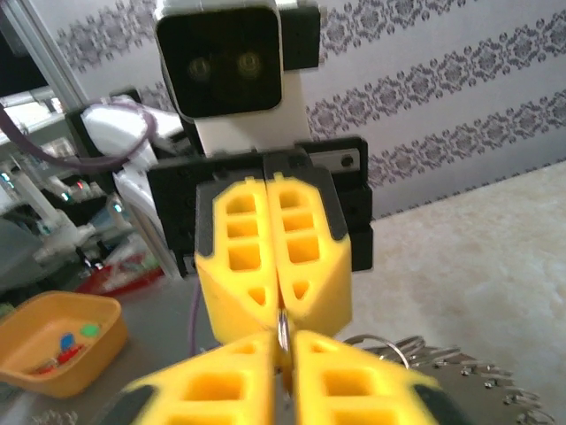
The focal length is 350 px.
camera to the spot at (126, 359) distance pls
[millimetres]
=> 565 mm
Give the depth of the spot at (198, 361) relative to the camera. [millimetres]
=> 73 mm
Which is closer: the spot at (440, 33), the spot at (468, 343)?
=> the spot at (468, 343)
As seen in the photo, which lies farther from the camera: the spot at (141, 255) or the spot at (186, 337)?
=> the spot at (141, 255)
I'd like the distance from the camera to the spot at (489, 330). [millimetres]
=> 378 mm
